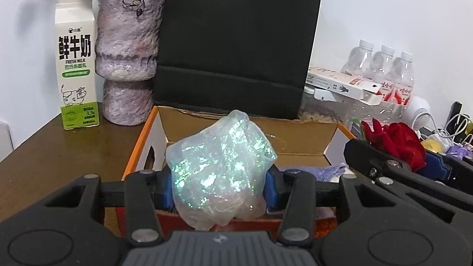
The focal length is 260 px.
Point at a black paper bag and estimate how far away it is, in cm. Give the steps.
Position in the image: (236, 36)
Edge pixels: (161, 24), (311, 48)
Span in the image = √((311 - 161)² + (48 - 24)²) = 152 px
Physical span ≈ 25.1 cm
Distance = focal length · physical span / span in the image = 260 · 25.1 / 152 = 42.9 cm
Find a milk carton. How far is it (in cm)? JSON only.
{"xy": [76, 31], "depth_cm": 37.4}
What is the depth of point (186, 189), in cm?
11.3
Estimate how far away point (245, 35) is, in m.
0.408
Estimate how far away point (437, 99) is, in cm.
53.1
